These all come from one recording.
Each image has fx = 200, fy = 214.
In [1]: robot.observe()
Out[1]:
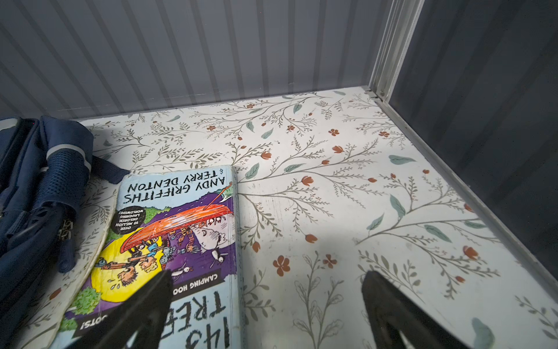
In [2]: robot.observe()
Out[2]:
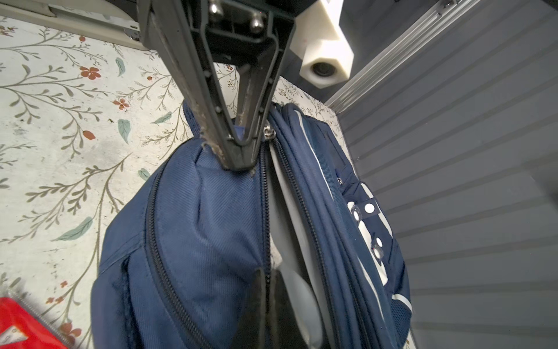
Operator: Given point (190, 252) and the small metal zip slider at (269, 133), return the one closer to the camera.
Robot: Point (190, 252).
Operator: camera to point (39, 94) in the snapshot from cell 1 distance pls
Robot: 16.5 inches.
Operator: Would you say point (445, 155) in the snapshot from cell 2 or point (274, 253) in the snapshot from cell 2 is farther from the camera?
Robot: Point (445, 155) in the snapshot from cell 2.
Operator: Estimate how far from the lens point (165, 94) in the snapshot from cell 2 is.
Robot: 11.1 inches.
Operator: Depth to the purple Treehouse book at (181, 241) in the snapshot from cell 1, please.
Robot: 7.3 inches.
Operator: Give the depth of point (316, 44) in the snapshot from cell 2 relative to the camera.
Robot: 5.6 inches.
